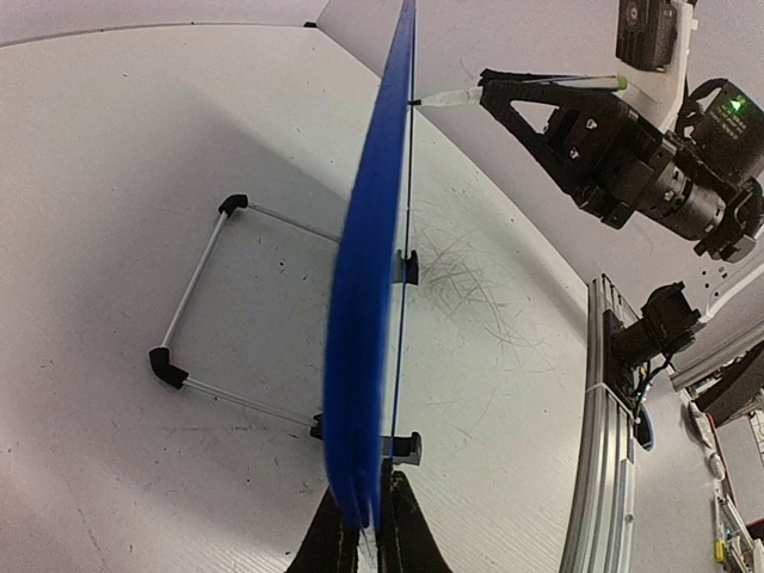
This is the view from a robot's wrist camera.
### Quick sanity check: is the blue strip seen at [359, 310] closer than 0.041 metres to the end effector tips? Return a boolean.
false

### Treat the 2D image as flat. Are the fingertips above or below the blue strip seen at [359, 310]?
below

